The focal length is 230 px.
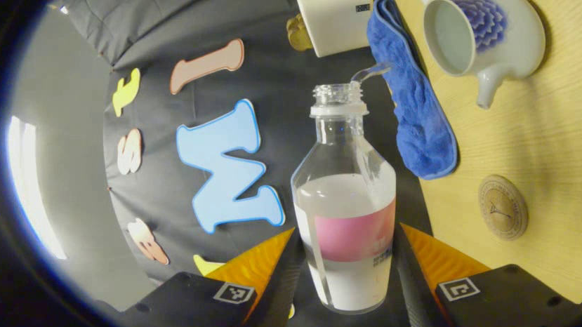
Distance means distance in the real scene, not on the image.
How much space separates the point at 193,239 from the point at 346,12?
0.809 m

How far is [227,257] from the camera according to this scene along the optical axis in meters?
0.609

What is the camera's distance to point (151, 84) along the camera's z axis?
691 millimetres

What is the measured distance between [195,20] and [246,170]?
1.876 feet

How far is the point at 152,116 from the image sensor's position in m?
0.694

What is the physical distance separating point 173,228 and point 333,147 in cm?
77.5

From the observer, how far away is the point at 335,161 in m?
0.097

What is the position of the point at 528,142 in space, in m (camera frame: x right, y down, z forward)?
(0.186, -0.010, 0.102)

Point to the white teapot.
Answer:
[483,41]

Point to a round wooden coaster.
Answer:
(502, 207)

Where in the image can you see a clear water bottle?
(345, 207)

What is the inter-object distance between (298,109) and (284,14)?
13.08 inches

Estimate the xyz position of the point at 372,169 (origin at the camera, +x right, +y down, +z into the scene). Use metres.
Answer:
(0.036, 0.004, 0.096)

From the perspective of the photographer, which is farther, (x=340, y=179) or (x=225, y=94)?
(x=225, y=94)

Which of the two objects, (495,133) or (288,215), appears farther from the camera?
(288,215)

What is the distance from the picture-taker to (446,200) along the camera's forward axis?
32.8 centimetres

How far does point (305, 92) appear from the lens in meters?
0.513

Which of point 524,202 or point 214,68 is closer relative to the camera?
point 524,202

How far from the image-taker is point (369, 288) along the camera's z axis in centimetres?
11.0

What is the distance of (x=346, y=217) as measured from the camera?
9.2 centimetres
